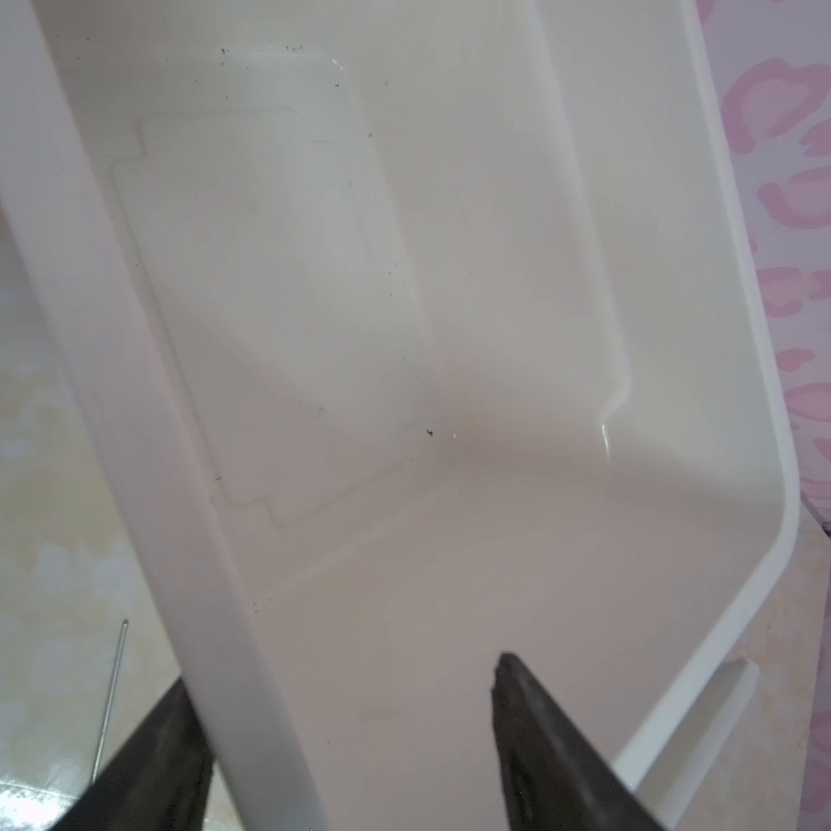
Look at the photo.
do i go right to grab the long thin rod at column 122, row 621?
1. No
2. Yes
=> 1. No
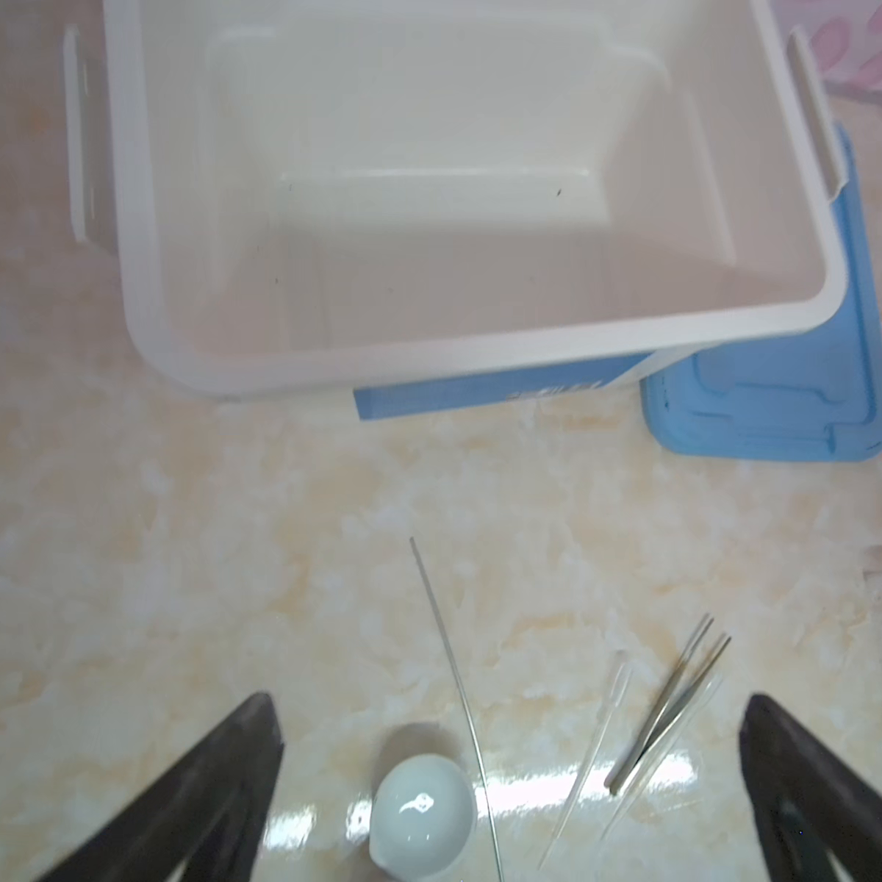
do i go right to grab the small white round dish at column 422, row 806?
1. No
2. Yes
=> 1. No
